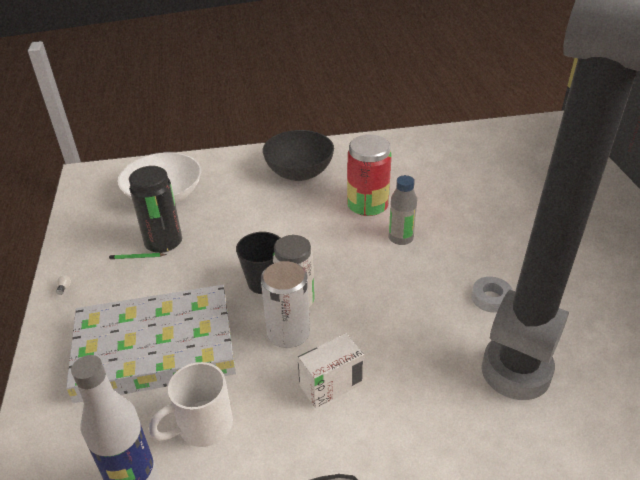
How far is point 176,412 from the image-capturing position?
78.7 cm

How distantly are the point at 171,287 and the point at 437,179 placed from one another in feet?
1.86

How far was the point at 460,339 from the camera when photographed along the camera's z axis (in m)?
0.95

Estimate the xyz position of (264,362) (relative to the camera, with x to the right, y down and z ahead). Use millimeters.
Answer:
(-81, 180, 924)

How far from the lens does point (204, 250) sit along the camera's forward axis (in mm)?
1118

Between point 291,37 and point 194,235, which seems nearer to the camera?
point 194,235

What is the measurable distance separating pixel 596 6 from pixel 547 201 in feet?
0.70

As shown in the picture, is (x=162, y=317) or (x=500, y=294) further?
(x=500, y=294)

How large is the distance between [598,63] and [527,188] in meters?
0.66

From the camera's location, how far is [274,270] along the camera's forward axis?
89.5 centimetres

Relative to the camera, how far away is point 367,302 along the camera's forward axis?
1.01 m

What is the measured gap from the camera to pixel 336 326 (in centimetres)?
97.4

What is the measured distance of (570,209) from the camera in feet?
2.26

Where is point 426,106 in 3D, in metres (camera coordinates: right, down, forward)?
(0.495, -0.620, 2.927)

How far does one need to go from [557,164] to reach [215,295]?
1.781ft

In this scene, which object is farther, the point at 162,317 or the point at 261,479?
the point at 162,317

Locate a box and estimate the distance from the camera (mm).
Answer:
(153, 338), 916 mm

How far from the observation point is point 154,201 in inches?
40.86
